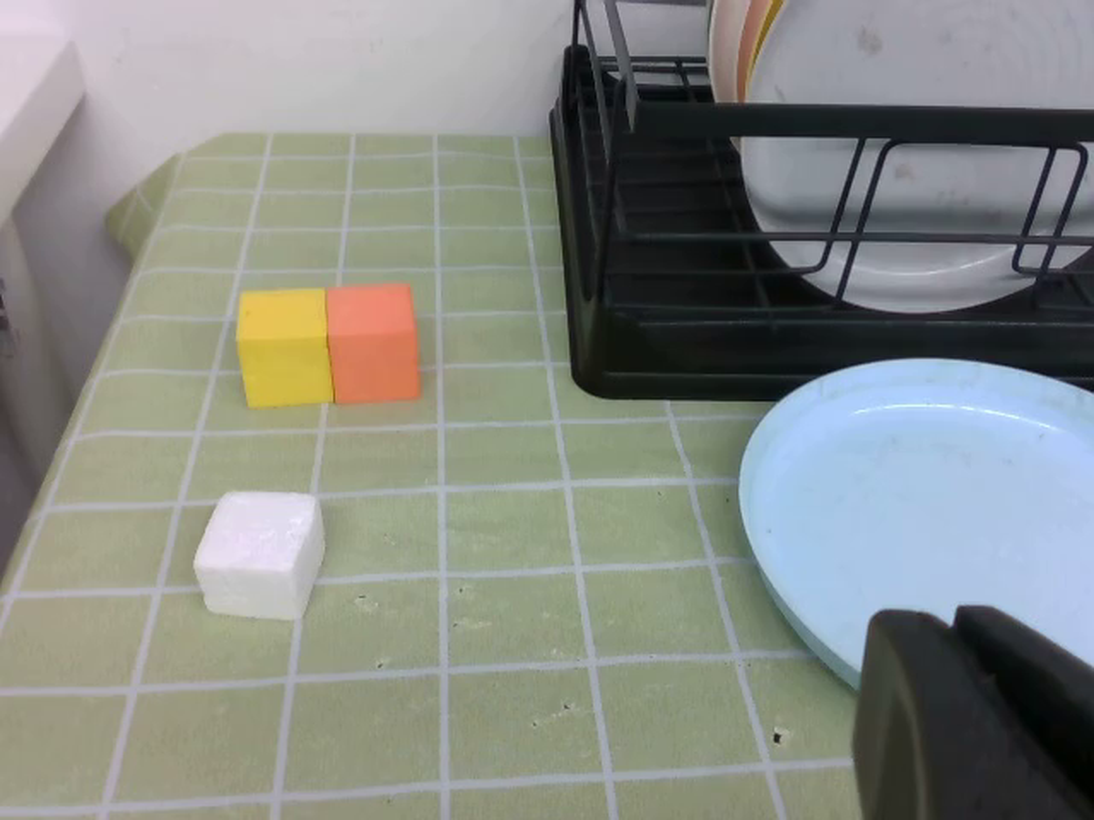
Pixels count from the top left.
Q: Please work out how wide the white cube is. Roughly is fine. Reply in plain English.
A: It's about 4 cm across.
Q: So how far away from us is the white cube in this picture? Roughly is fine. Reply in plain English.
A: 36 cm, roughly.
